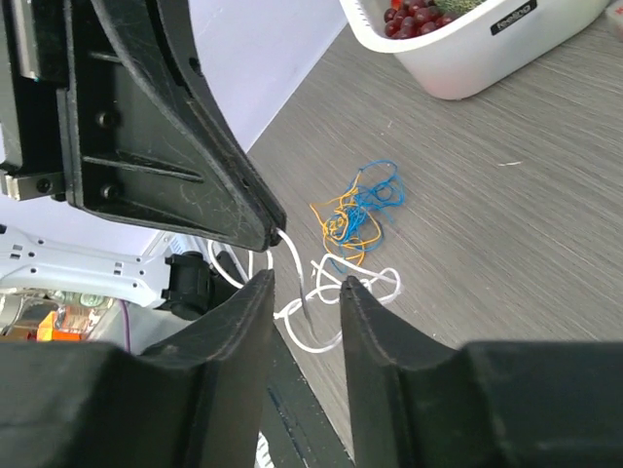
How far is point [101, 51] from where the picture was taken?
14.0 cm
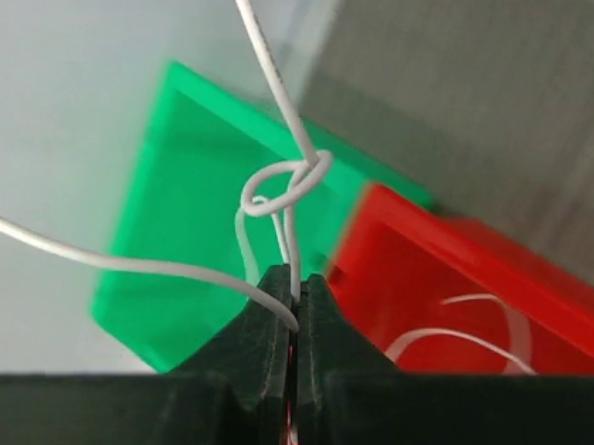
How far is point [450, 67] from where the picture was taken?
24.9 cm
